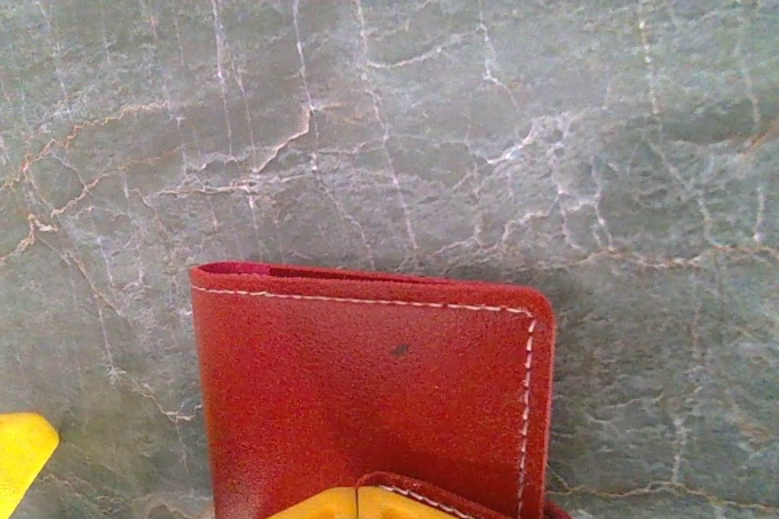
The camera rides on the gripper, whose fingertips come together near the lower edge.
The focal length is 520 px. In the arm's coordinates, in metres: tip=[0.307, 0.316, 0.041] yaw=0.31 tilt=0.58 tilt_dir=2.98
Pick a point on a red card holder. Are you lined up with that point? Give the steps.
Red card holder: at (344, 376)
Going straight down, the gripper lands at: (377, 495)
Error right in the image ≈ -0.007 m
Error up in the image ≈ 0.022 m
Image right, in the arm's axes = (cos(yaw), sin(yaw)) = (cos(0.31), sin(0.31)) = (0.952, 0.305)
Image up, in the arm's axes = (-sin(yaw), cos(yaw)) = (-0.305, 0.952)
Move = error right · image right + error up · image up = -0.007 · (0.952, 0.305) + 0.022 · (-0.305, 0.952) = (-0.013, 0.019) m
Target = tip + move = (0.307, 0.316) + (-0.013, 0.019) = (0.294, 0.335) m
Distance to move = √((-0.013)² + 0.019²) = 0.023 m
Lined up (within 0.02 m)? 0.023 ≥ 0.02, so no
